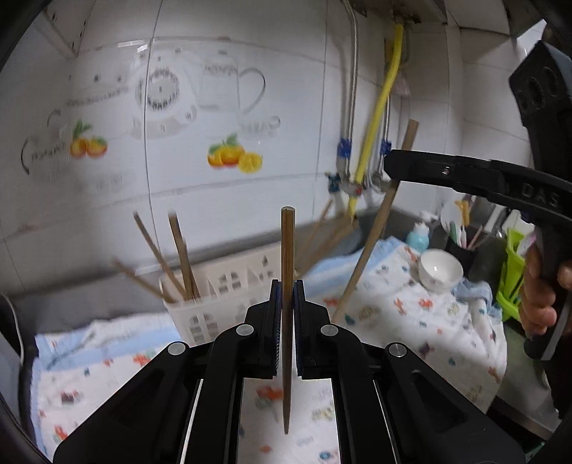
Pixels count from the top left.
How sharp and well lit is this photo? It is lit well enough to see the scene clearly, but there is a repeated ghosting effect on many edges.
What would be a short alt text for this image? Robot gripper over a kitchen counter with wooden sticks
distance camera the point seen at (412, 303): About 41.5 cm.
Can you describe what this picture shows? Black gripper parts reach over a patterned cloth on a counter, where a white slotted container and several thin wooden sticks can be seen in front of a tiled wall.
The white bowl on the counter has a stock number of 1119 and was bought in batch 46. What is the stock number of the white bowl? The white bowl's stock number is 1119.
